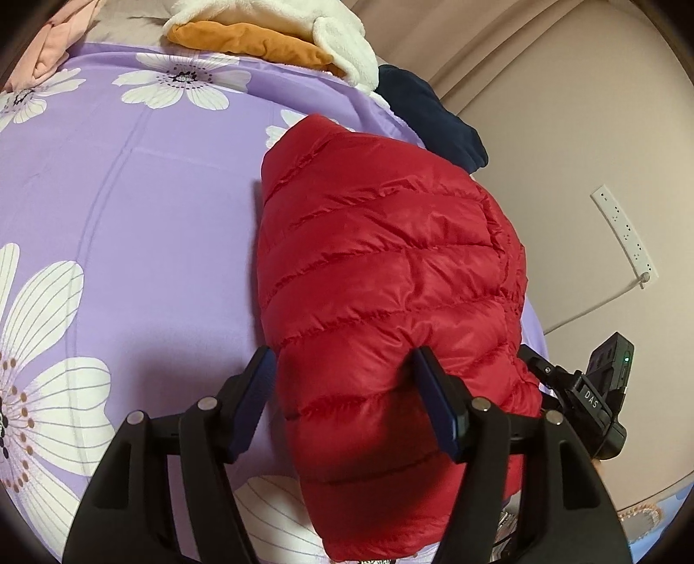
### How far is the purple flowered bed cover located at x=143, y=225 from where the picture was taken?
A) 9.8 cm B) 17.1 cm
B

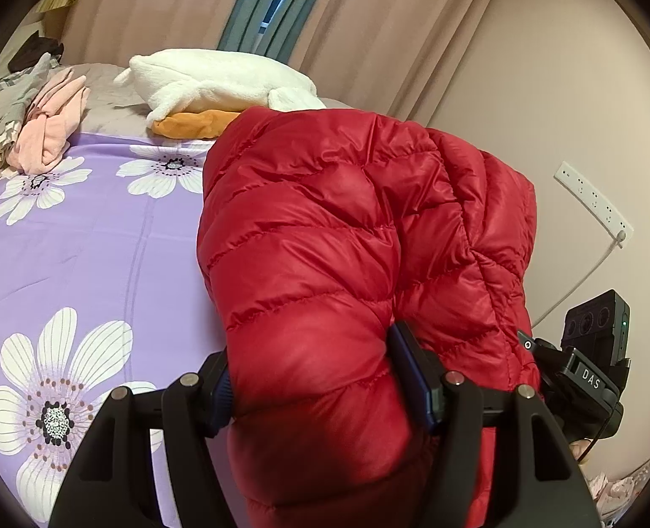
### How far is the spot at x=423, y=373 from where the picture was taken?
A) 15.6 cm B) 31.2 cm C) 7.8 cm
C

